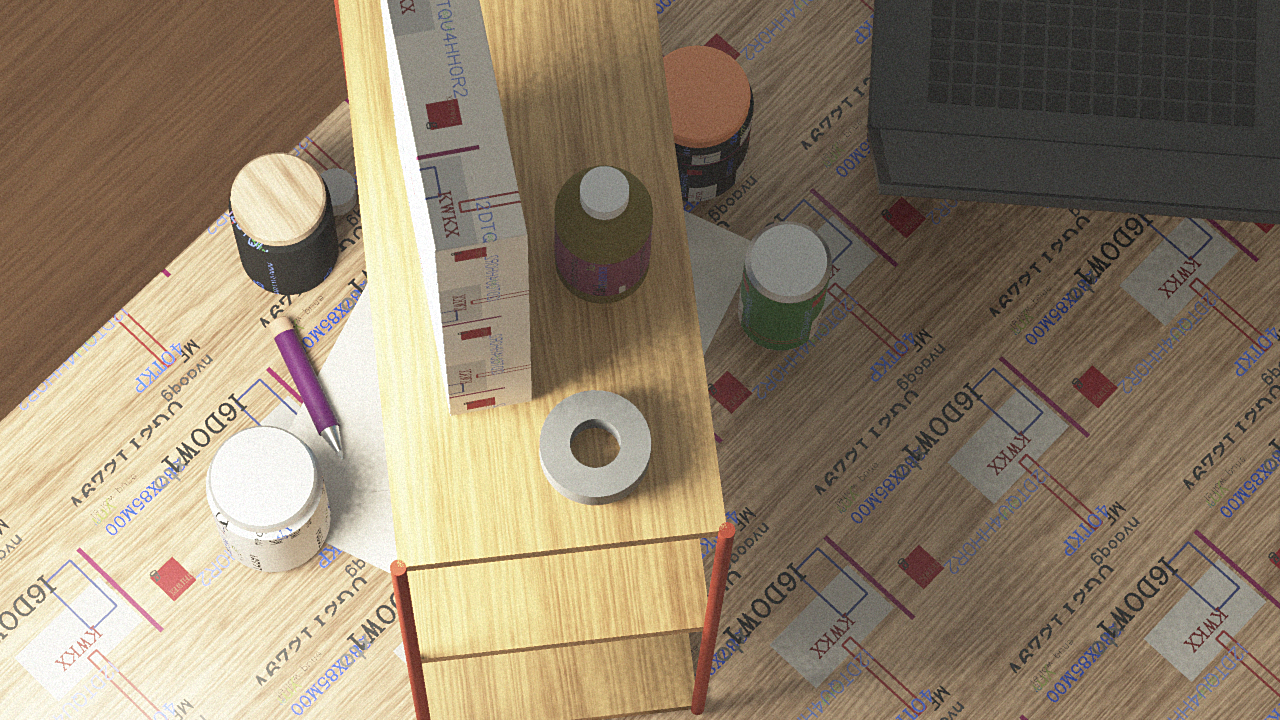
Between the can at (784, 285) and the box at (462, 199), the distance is 0.75 m.
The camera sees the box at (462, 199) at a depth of 1.95 m.
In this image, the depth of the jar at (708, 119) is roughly 2.71 m.
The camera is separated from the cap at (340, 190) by 2.79 m.
